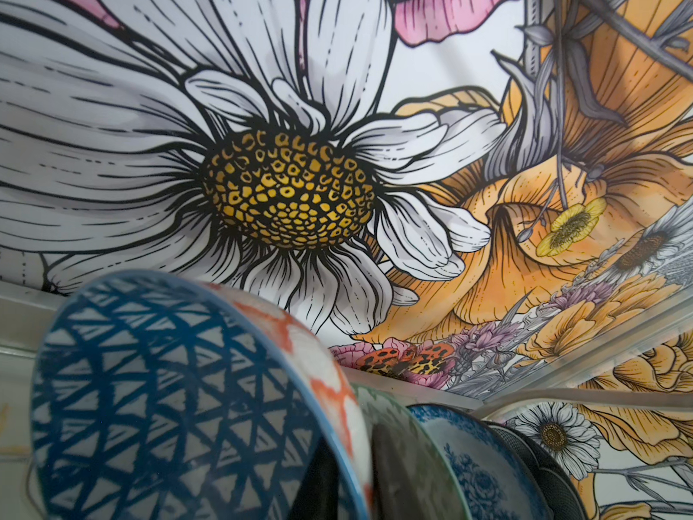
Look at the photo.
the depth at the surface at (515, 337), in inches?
Looks like 16 in.
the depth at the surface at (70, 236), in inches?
Looks like 7 in.
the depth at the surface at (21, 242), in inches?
Looks like 7 in.
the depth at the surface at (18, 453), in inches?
Looks like 5 in.
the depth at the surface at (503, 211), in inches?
Looks like 9 in.
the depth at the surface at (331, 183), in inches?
Looks like 7 in.
